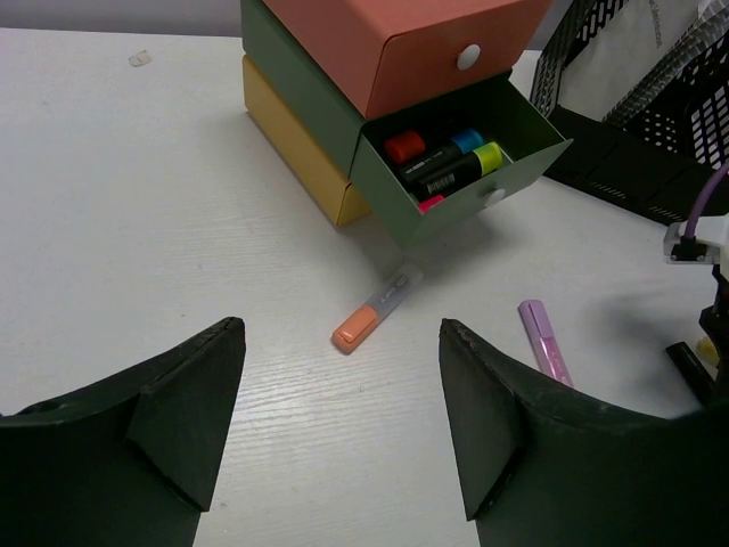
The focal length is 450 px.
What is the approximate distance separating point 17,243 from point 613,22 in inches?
28.76

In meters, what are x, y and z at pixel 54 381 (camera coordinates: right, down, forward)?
(-0.243, 0.083, 0.356)

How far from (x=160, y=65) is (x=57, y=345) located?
36.6 centimetres

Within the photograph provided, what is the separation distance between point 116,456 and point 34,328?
379mm

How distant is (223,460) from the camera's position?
35.1 centimetres

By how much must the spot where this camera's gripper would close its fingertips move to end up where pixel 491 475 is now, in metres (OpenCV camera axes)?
(0.033, 0.023, -0.060)

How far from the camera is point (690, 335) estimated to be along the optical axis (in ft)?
1.63

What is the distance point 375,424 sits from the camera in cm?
38.7

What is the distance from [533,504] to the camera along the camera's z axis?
6.9 cm

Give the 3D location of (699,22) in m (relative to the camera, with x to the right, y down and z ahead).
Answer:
(0.329, -0.244, 0.424)

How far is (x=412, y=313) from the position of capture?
1.464 feet

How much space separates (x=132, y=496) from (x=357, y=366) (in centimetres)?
33.7

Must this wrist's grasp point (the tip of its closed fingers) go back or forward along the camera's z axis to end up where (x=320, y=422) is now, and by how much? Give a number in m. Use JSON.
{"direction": "forward", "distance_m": 0.230}

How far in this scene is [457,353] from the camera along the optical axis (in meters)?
0.12

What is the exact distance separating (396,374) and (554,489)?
0.36m

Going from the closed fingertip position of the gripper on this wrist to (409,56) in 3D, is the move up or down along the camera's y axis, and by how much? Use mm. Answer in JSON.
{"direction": "up", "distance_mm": 173}

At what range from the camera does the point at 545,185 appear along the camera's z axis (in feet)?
1.88

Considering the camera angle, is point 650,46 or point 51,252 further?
point 650,46

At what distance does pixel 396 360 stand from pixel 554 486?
361 millimetres

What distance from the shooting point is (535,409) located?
0.07 m

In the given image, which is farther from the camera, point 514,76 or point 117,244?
point 514,76

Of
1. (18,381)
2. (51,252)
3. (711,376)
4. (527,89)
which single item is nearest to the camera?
(18,381)

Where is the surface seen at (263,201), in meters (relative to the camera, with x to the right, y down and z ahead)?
(-0.099, -0.082, 0.479)

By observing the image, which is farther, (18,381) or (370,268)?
(370,268)

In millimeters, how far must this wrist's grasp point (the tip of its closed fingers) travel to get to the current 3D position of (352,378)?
264

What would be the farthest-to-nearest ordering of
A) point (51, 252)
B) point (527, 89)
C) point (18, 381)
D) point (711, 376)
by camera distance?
1. point (527, 89)
2. point (711, 376)
3. point (51, 252)
4. point (18, 381)

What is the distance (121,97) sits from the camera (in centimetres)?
51.2
